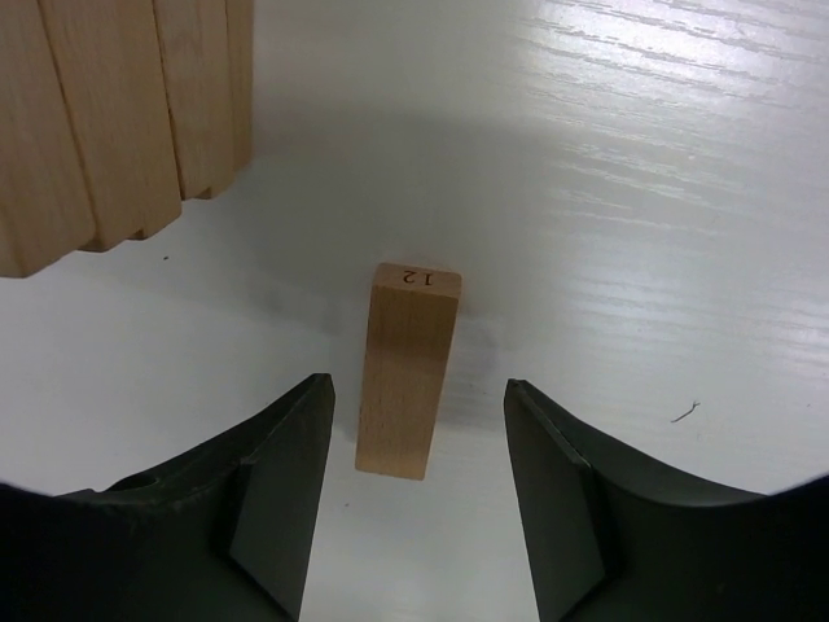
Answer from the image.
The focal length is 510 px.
**If the image were rotated 90 degrees counterclockwise, would the light-tan wood block located at column 240, row 57 be above or below the wooden block located at column 412, row 314?**
below

**To tow the wooden block located at column 412, row 314 over to the light-tan wood block located at column 240, row 57, which way should the robot drag it, right or left?**
left

**If you pan a magnifier upward starting at the photo's bottom edge, which of the light-tan wood block located at column 240, row 57 or the wooden block located at column 412, row 314 does it pass over first?**
the wooden block

